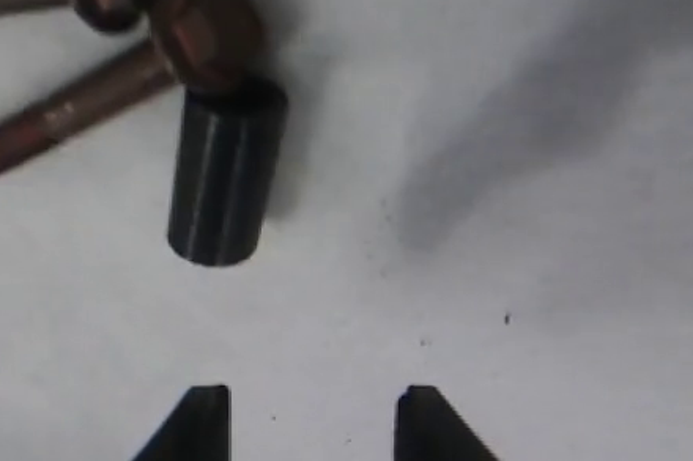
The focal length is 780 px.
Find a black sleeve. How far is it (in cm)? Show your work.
Pixel: (226, 172)
Edges: (213, 265), (237, 88)
Span in pixels = √((237 − 213)² + (265 − 88)²) = 179 px
True span ≈ 3.2 cm
Depth = focal length × true span ÷ span in pixels = 780 × 3.2 ÷ 179 = 13.9 cm
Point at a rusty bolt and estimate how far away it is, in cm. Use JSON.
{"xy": [98, 92], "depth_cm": 13.5}
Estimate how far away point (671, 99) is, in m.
0.120
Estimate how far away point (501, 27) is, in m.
0.122
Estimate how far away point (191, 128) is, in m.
0.130
